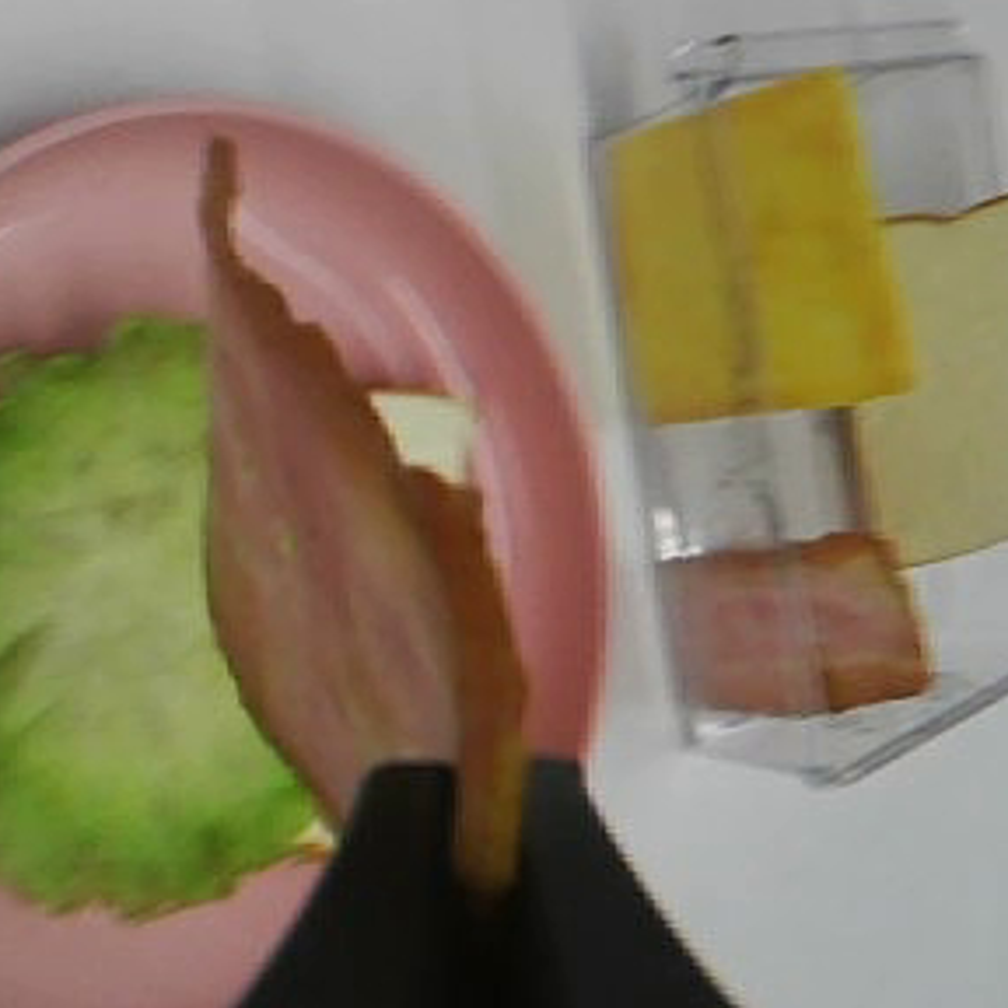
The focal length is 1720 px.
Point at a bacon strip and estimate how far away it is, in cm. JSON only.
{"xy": [803, 628], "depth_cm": 44.0}
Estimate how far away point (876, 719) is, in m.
0.456
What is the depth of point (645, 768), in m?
0.477
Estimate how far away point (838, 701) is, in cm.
43.8
